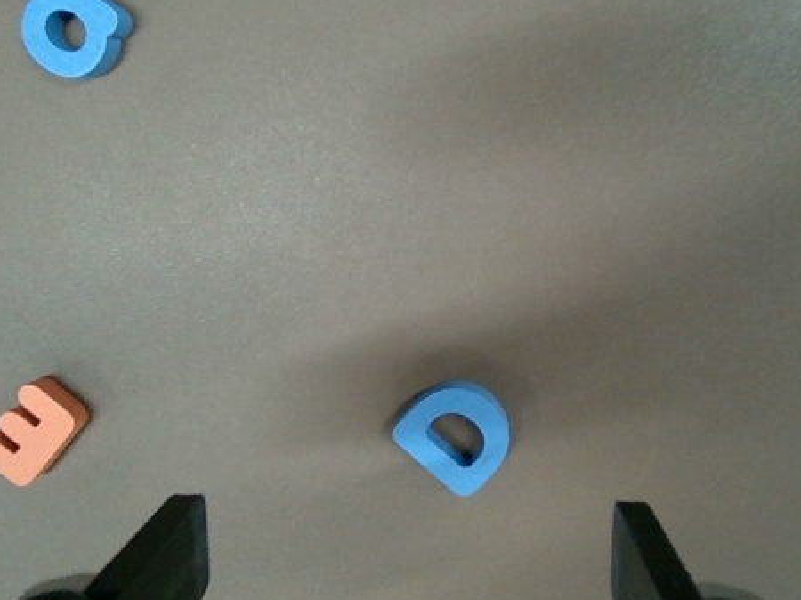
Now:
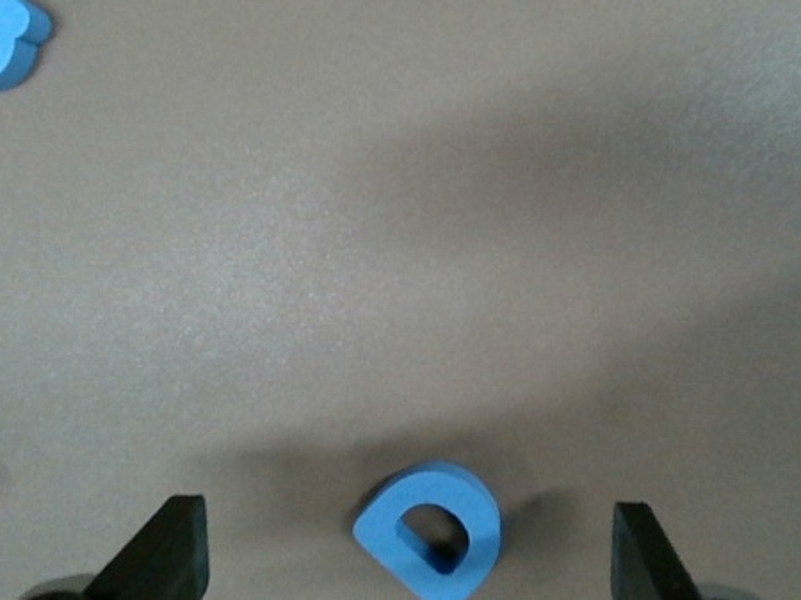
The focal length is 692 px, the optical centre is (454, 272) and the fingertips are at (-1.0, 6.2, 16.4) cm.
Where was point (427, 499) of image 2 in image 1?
[451, 409]
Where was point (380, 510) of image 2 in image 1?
[413, 418]
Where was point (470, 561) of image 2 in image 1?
[486, 457]
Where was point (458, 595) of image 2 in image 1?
[476, 482]
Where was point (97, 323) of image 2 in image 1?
[180, 270]
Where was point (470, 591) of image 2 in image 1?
[486, 478]
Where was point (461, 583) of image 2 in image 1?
[479, 472]
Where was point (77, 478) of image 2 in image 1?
[168, 394]
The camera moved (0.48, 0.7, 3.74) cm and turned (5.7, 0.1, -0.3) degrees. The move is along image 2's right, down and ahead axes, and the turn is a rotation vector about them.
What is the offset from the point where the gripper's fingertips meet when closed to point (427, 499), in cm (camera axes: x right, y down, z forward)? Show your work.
Match in image 1: (451, 409)
Lens distortion: small
Without the rotation = (451, 409) rotated by (-5.7, -0.1, 0.3) degrees = (449, 482)
Disparity in x = 449 - 427 = 22 px
Pixels from centre = 449 - 454 = -5 px
Depth = (focal length * move right - pixels from centre * move ahead) / disparity = (692 * 0.48 - (-5) * 3.74) / 22 = (332.16 - (-18.7)) / 22 = 350.86 / 22 = 15.9 cm
Right of the camera = (x - centre x) * depth / focal length = (427 - 454) * 15.9 / 692 = -0.6 cm
Down from the camera = (y - centre y) * depth / focal length = (499 - 272) * 15.9 / 692 = 5.2 cm
Offset = (right, down, depth) - fingertips = (-0.6, 5.2, 15.9) - (-1.0, 6.2, 16.4) = (0.4, -1.0, -0.5) cm
If I closed now, would that point be between the fingertips? yes
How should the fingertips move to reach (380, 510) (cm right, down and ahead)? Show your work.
Match in image 1: (413, 418)
Lens distortion: small
Without the rotation = (413, 418) rotated by (-5.7, -0.1, 0.3) degrees = (410, 491)
Disparity in x = 410 - 380 = 30 px
Pixels from centre = 410 - 454 = -44 px
Depth = (focal length * move right - pixels from centre * move ahead) / disparity = (692 * 0.48 - (-44) * 3.74) / 30 = (332.16 - (-164.56)) / 30 = 496.72 / 30 = 16.6 cm
Right of the camera = (x - centre x) * depth / focal length = (380 - 454) * 16.6 / 692 = -1.8 cm
Down from the camera = (y - centre y) * depth / focal length = (510 - 272) * 16.6 / 692 = 5.7 cm
Offset = (right, down, depth) - fingertips = (-1.8, 5.7, 16.6) - (-1.0, 6.2, 16.4) = (-0.8, -0.5, 0.2) cm
If I closed now, would that point be between the fingertips? yes
